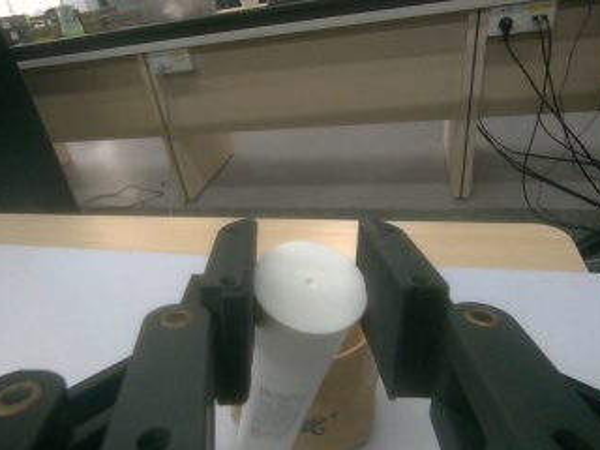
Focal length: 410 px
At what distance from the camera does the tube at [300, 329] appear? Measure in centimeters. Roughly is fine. Roughly 8 cm
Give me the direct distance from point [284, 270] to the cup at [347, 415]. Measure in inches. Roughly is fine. Roughly 5 in
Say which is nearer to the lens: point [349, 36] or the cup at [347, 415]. The cup at [347, 415]
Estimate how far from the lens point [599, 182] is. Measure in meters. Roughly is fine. Roughly 1.63 m
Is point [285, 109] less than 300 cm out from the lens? Yep
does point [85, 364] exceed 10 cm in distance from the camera Yep
